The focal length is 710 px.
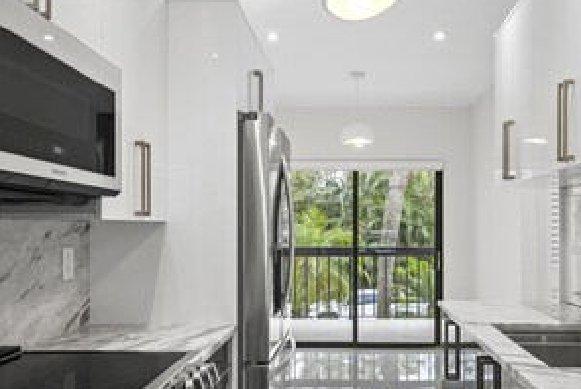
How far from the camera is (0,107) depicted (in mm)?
1480

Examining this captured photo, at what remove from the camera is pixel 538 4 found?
2581mm

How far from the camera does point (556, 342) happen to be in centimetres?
263

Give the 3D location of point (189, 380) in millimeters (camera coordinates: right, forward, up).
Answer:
(-273, 1943, -509)

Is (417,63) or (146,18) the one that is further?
(417,63)

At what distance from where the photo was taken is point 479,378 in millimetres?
2264

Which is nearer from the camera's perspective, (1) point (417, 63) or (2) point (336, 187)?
(1) point (417, 63)

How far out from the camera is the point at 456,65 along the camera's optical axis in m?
5.73

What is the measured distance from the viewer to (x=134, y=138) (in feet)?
8.27

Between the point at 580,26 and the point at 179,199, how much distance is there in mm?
1642

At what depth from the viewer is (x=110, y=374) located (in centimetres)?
191

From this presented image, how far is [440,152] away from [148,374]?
6.07 m

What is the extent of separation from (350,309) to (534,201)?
3.30 meters

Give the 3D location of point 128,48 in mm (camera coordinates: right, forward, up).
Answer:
(-547, 2488, 498)

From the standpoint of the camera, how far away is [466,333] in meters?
2.67

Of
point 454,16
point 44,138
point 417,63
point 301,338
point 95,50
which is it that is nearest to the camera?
point 44,138

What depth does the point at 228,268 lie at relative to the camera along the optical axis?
287cm

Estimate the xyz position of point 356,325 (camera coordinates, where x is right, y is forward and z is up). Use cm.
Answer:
(72, 759, -142)

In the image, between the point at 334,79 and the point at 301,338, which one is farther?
the point at 301,338

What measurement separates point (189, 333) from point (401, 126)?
5361mm

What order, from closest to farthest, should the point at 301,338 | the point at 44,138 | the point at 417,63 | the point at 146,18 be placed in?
the point at 44,138
the point at 146,18
the point at 417,63
the point at 301,338

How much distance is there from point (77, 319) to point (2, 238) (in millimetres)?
669

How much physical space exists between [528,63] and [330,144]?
4915mm
